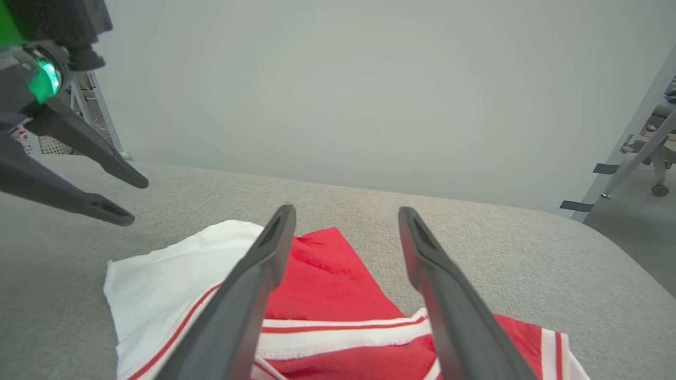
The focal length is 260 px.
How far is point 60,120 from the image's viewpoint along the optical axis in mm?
176

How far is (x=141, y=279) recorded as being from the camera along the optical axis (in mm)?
223

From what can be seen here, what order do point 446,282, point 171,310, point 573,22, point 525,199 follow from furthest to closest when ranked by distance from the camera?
point 525,199 → point 573,22 → point 171,310 → point 446,282

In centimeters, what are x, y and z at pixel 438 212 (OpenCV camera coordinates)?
(14.1, 3.4, 35.8)

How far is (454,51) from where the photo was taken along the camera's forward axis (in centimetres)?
44.6

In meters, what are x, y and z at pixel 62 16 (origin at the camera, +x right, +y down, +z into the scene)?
(-0.134, -0.085, 0.118)

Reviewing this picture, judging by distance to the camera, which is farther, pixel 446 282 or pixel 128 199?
pixel 128 199

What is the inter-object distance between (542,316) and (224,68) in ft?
2.132

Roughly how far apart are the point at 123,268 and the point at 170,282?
2.09 inches

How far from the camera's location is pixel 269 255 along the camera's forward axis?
8.1 centimetres

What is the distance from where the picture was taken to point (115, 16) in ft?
1.774

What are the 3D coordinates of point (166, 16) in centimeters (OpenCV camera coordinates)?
(-35.1, -35.8, 52.1)

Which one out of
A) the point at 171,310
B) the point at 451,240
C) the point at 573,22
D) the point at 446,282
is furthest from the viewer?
the point at 573,22

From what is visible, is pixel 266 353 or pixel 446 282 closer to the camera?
pixel 446 282

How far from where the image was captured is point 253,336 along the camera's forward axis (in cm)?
6.7

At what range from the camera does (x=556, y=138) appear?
480 mm

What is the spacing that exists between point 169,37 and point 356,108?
0.431 metres

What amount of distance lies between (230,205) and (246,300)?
0.938ft

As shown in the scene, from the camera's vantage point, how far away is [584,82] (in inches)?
16.76

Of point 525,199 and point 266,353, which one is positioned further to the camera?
point 525,199

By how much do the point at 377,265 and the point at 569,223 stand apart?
1.076ft

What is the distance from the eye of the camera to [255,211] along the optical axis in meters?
0.322

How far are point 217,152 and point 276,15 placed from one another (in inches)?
14.02
